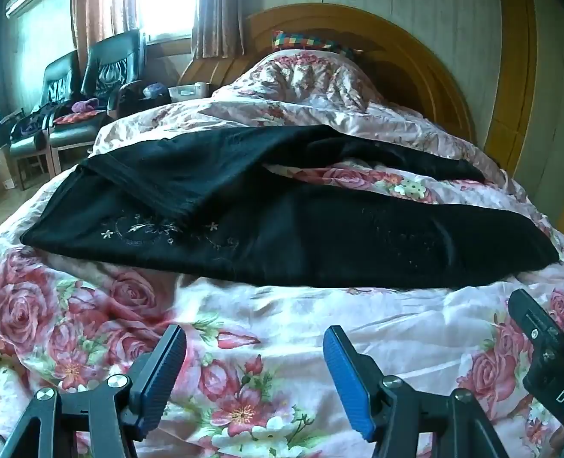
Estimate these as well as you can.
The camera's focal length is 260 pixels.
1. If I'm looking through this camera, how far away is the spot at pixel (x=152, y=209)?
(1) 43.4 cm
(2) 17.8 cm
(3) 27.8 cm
3
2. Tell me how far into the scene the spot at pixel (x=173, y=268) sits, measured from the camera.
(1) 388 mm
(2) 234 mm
2
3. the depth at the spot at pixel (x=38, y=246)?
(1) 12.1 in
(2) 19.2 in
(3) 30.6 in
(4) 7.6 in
4
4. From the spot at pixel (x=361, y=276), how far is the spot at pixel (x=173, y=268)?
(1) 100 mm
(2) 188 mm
2
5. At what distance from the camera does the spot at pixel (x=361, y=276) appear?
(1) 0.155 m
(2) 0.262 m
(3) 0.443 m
2
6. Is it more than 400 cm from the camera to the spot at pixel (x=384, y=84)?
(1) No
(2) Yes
1
